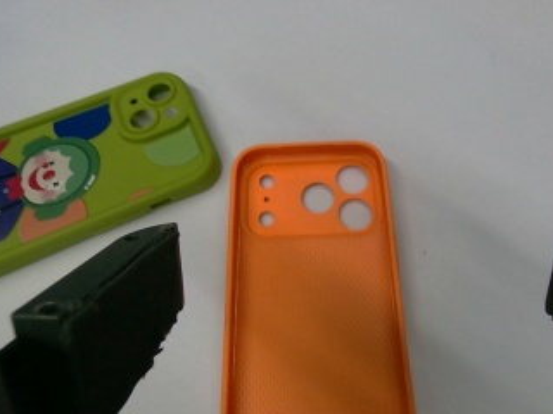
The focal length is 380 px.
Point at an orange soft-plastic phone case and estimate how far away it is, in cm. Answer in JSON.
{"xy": [317, 292], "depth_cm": 16.8}
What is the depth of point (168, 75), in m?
0.20
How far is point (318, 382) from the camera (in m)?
0.15
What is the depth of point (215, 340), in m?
0.16
